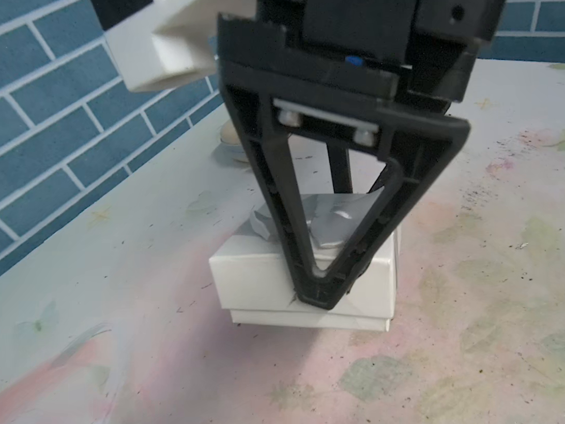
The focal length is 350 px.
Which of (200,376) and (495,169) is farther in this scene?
(495,169)

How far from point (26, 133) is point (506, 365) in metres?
0.537

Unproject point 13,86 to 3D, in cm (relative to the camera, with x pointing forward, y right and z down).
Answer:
(45.4, -28.3, -12.1)

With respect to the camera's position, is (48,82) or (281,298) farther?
(48,82)

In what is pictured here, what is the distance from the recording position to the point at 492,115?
40.1cm

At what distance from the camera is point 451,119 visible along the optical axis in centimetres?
8.5

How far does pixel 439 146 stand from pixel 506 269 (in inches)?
8.56

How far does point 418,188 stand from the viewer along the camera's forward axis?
0.311 feet

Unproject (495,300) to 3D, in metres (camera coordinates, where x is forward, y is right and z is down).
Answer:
(0.232, 0.159, 0.061)

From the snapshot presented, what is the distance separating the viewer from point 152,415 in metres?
0.248

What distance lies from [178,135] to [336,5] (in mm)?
551

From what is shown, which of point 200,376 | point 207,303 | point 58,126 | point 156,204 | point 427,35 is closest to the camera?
point 427,35

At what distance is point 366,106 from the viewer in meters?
0.087

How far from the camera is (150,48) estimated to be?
0.450 feet

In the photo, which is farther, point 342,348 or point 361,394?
point 342,348

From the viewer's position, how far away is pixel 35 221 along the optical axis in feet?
1.586

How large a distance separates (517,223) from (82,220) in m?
0.480

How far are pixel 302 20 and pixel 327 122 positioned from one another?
2.3cm

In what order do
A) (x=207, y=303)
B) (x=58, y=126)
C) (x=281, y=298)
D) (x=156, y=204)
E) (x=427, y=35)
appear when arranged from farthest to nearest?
(x=58, y=126) → (x=156, y=204) → (x=207, y=303) → (x=281, y=298) → (x=427, y=35)

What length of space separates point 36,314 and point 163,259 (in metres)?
0.123

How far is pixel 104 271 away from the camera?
383 mm

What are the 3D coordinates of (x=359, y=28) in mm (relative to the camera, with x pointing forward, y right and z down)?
(83, 18, -38)

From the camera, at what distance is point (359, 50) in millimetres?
84
